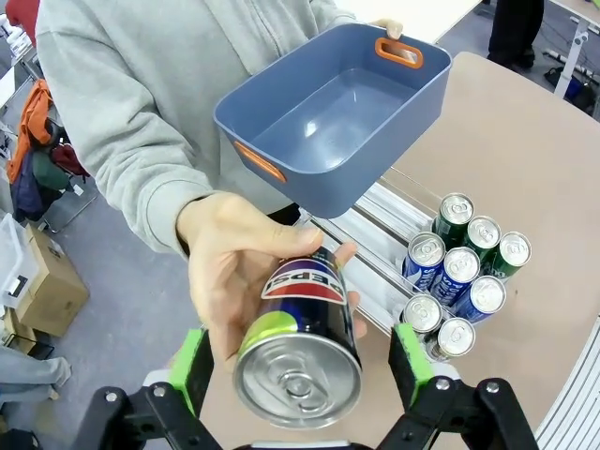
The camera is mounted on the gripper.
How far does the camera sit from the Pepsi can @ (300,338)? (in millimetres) Around 142 millimetres
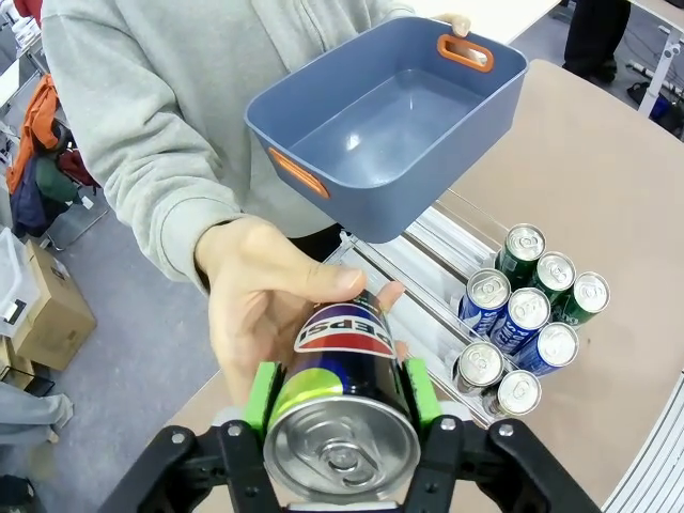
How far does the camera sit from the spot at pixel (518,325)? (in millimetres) Around 399 millimetres
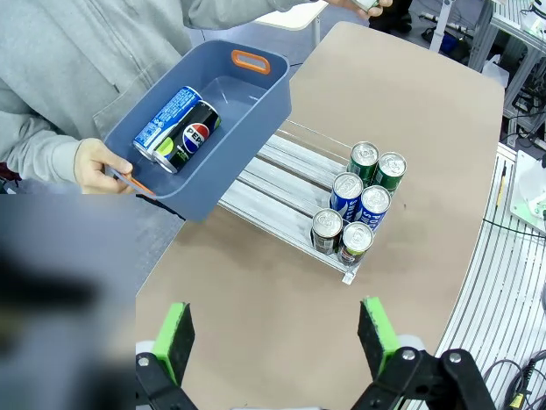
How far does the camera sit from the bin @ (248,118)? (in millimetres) Around 449 millimetres
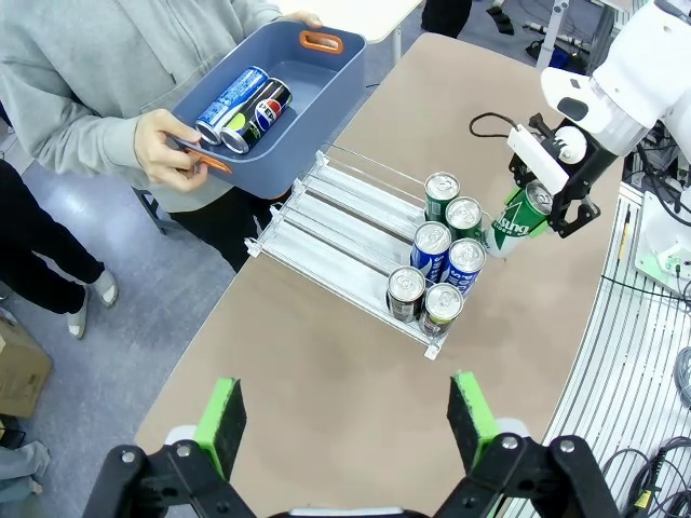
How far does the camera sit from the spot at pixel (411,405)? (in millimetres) Around 571 millimetres
